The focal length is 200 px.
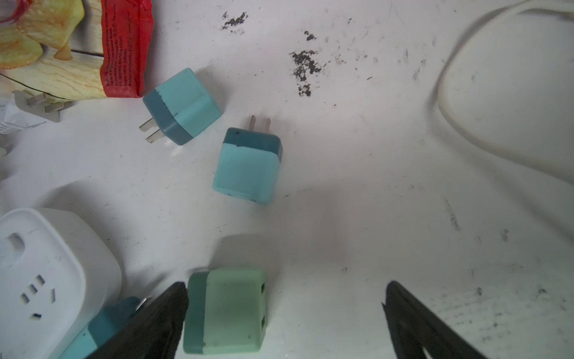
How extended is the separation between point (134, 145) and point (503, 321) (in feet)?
0.977

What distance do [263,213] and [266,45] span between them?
15.0 cm

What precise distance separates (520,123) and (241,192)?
21.6 centimetres

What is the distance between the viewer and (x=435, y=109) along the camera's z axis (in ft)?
0.535

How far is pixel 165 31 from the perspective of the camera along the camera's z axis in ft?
0.693

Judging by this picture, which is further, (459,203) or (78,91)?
(78,91)

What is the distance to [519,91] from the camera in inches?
6.29

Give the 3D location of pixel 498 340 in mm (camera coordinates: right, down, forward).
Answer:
(130, 94, 123)

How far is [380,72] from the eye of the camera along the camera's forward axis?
17.6 cm

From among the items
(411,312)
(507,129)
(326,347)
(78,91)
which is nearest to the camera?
(411,312)

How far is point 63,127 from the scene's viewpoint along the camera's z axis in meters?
0.193

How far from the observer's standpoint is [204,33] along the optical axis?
0.677ft

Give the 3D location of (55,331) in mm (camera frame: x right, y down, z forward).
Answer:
(-137, 86, 119)

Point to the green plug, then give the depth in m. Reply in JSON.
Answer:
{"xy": [225, 310], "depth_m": 0.118}

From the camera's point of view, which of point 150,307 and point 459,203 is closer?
point 150,307

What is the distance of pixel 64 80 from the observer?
175mm

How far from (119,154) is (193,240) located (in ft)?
0.343

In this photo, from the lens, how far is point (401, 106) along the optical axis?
0.546 feet
